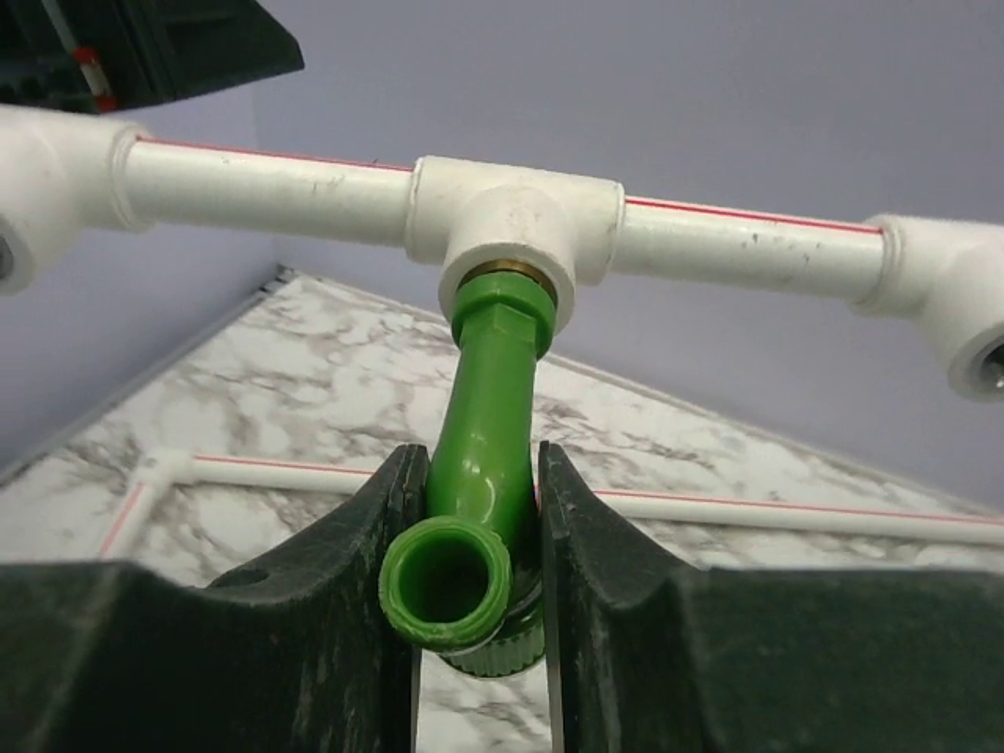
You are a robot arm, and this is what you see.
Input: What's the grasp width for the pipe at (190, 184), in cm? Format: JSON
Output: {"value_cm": 2}
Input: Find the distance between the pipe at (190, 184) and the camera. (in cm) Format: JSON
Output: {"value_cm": 18}
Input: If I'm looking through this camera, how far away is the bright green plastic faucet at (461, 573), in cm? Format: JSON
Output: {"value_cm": 10}
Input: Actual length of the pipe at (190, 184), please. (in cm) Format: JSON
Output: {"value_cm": 8}
